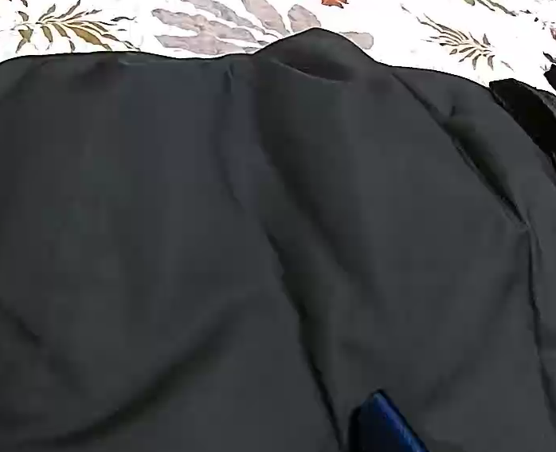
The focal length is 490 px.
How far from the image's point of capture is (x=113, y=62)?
15.7 centimetres

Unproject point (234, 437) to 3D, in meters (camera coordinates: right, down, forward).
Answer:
(-0.009, 0.049, 0.105)

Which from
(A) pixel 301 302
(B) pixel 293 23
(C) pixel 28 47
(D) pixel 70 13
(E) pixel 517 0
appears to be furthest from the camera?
(E) pixel 517 0

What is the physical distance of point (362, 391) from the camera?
0.394 ft

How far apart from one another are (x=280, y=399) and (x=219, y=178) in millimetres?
66

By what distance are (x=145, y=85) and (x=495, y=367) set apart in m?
0.143

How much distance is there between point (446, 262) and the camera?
150 millimetres

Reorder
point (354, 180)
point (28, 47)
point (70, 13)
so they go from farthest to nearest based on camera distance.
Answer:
point (70, 13), point (28, 47), point (354, 180)

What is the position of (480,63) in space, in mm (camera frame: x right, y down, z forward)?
(176, -135, 370)

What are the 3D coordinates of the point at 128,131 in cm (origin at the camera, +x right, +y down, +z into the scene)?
(-4.5, -3.0, 14.3)

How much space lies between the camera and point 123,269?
0.393 feet

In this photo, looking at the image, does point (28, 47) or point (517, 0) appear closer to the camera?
point (28, 47)

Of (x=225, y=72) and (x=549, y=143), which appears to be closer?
(x=225, y=72)

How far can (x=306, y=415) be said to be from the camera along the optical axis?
0.114m

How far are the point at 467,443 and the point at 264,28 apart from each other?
0.299 m

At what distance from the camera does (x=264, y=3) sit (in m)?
0.365

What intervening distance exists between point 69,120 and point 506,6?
56.6cm

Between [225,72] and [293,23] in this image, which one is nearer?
[225,72]

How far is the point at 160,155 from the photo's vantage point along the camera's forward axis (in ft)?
0.464

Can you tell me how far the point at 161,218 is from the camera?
0.131 meters

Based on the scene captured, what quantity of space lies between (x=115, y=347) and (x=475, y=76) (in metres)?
0.345

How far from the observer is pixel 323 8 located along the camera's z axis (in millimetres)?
382

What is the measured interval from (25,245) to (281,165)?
8.0 cm
